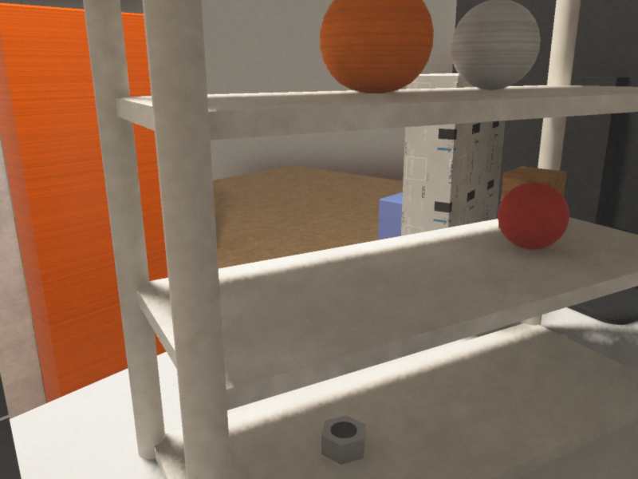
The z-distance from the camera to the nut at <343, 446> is 40.3 cm.
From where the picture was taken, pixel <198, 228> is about 22.8 cm away.
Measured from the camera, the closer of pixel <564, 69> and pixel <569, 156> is pixel <564, 69>.
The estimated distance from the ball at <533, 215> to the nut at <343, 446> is 23.2 cm.
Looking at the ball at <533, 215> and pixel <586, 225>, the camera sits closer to the ball at <533, 215>.
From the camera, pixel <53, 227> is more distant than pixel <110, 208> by 101.5 cm.
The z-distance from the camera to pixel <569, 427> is 44.8 cm.
